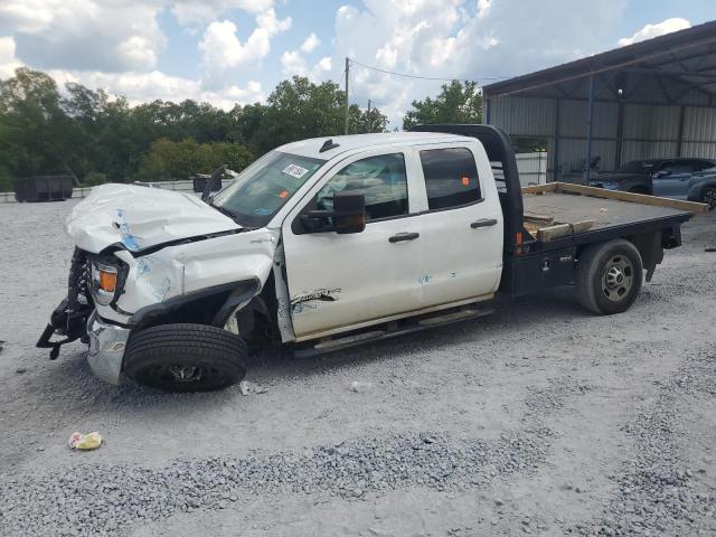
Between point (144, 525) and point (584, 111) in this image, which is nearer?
point (144, 525)

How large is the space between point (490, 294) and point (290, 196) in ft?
7.19

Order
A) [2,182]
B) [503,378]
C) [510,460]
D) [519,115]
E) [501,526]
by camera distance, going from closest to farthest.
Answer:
[501,526] < [510,460] < [503,378] < [519,115] < [2,182]

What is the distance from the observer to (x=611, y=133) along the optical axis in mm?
26734

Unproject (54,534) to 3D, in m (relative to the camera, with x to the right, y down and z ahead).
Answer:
(-1.51, 1.32, 2.97)

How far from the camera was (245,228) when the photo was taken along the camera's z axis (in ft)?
14.5

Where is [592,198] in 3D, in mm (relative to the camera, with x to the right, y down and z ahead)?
(3057, -912, 7812)

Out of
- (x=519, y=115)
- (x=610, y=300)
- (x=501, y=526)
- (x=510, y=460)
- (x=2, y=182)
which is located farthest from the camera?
(x=2, y=182)

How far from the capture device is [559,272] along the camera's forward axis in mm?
5980

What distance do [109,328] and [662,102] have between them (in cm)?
2890

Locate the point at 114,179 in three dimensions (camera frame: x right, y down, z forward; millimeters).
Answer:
(-26179, -9569, 64438)

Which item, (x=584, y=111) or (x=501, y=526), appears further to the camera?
(x=584, y=111)

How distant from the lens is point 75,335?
4602 millimetres

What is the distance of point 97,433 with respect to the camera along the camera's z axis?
3.90 meters

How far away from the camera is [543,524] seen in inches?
117

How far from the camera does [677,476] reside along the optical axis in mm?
3352

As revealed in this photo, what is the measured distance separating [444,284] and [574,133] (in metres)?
23.4

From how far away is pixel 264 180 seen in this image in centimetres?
525

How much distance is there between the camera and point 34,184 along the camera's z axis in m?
25.1

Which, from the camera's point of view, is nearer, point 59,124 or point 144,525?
point 144,525

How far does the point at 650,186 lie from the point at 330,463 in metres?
15.7

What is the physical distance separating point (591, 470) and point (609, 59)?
17239mm

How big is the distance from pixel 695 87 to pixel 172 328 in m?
29.5
